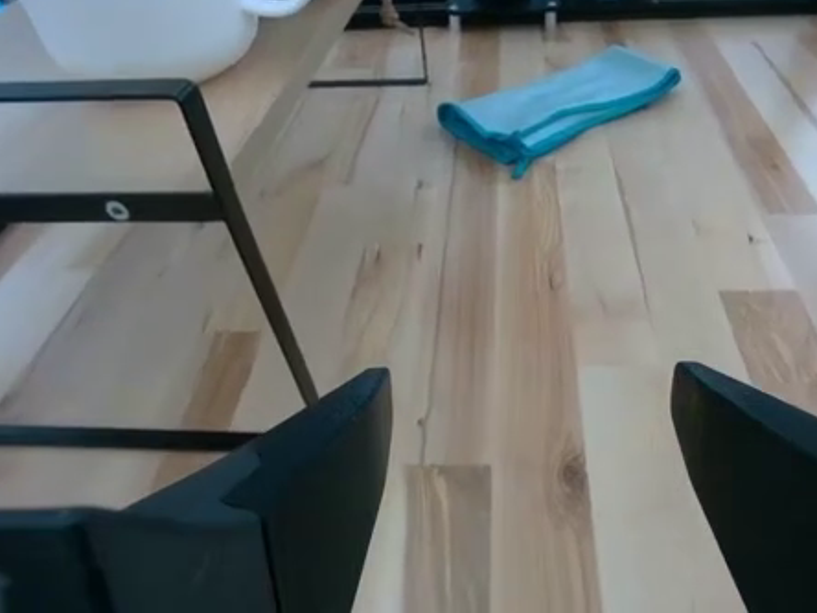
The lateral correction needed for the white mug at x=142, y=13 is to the left.
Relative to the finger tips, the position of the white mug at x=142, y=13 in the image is higher.
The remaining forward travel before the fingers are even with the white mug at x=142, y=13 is 131 mm.
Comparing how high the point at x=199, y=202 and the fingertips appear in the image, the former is higher.
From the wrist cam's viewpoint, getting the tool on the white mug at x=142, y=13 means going up.
